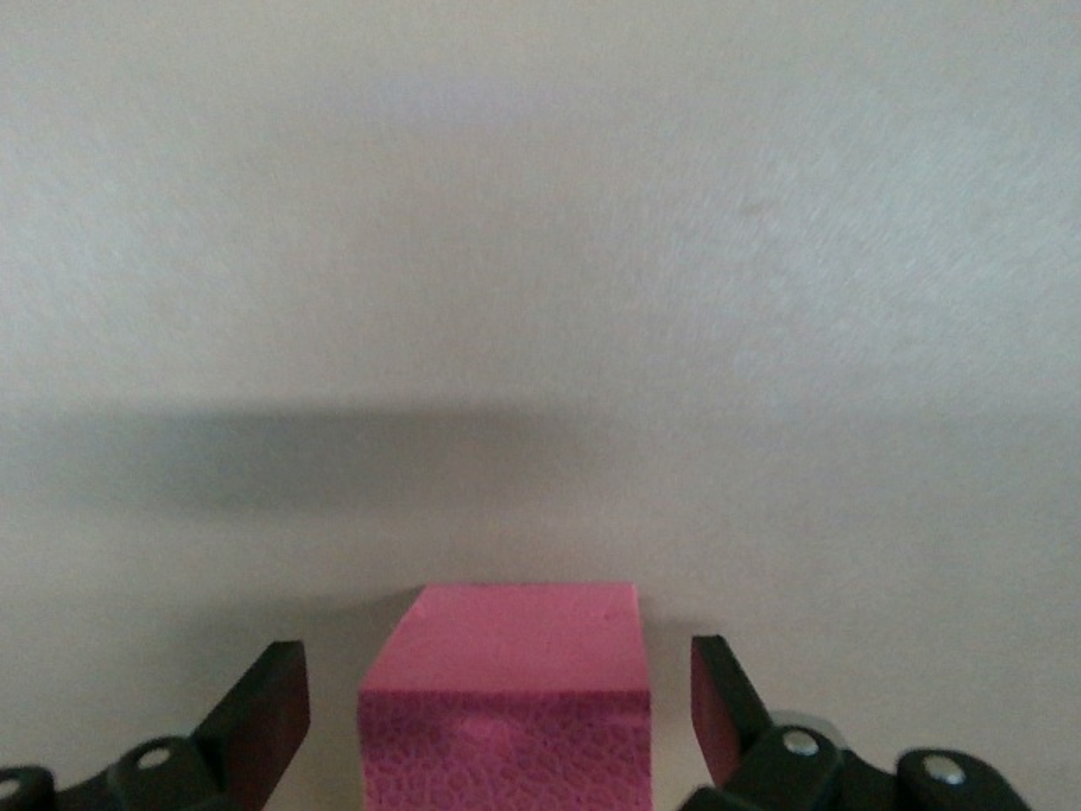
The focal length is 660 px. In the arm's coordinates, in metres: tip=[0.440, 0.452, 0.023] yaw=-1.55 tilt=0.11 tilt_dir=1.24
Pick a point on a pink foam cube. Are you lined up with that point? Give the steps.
Pink foam cube: at (509, 700)
Spot straight below the gripper: (501, 646)
Gap right in the picture ≈ 0.008 m
Gap up in the picture ≈ 0.006 m, after correcting for the viewing angle (in raw pixels, the point is below the landing spot)
Picture right, in the arm's axes = (cos(yaw), sin(yaw)) = (cos(-1.55), sin(-1.55)) = (0.021, -1.000)
Picture up, in the arm's axes = (-sin(yaw), cos(yaw)) = (1.000, 0.021)
Move = gap right × picture right + gap up × picture up = 0.008 × (0.021, -1.000) + 0.006 × (1.000, 0.021) = (0.006, -0.008) m
New position = tip + move = (0.440, 0.452) + (0.006, -0.008) = (0.446, 0.444) m
Distance to move = √(0.006² + (-0.008)²) = 0.010 m
Lined up (within 0.02 m)? 0.010 < 0.02, so yes
